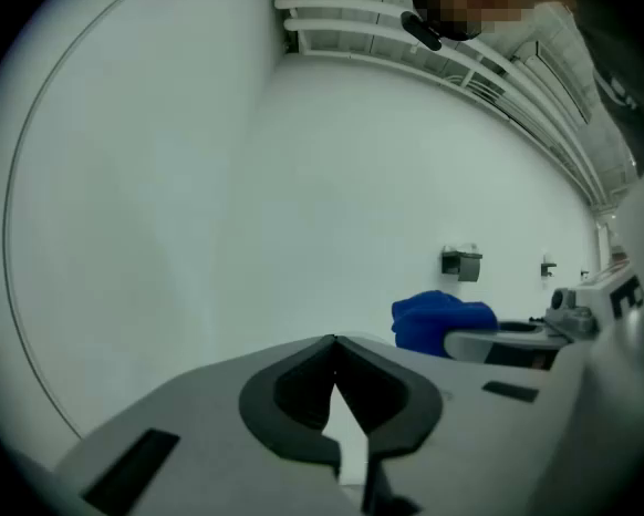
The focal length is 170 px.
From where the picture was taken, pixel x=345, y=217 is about 682 mm away.
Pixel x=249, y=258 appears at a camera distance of 681 mm.
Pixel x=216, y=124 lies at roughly 511 mm from the camera.
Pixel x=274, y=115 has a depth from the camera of 704 mm.
